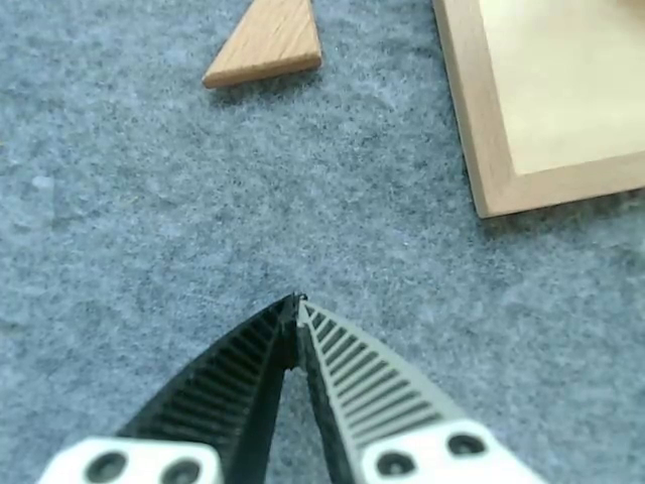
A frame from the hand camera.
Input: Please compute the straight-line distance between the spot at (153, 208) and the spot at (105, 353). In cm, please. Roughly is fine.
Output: 4 cm.
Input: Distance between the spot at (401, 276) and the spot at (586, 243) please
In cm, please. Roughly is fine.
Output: 5 cm.
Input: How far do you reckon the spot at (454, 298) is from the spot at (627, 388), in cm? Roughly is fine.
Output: 6 cm.
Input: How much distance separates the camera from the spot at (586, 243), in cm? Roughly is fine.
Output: 13 cm.
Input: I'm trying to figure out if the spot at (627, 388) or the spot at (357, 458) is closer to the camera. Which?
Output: The spot at (357, 458).
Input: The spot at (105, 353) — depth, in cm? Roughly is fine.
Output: 13 cm.
